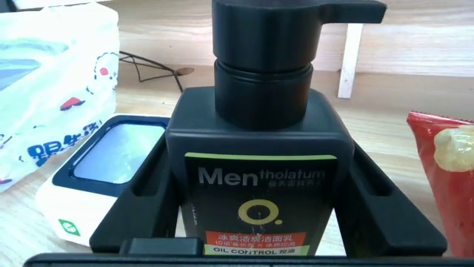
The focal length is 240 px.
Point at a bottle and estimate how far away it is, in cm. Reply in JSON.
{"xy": [261, 143], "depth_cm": 7.7}
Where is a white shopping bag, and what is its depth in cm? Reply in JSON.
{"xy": [60, 40], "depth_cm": 38.0}
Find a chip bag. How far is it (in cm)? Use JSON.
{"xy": [443, 133], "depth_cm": 17.3}
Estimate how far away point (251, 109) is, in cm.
7.6
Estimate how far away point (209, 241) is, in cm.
10.0
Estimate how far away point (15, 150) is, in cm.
26.6
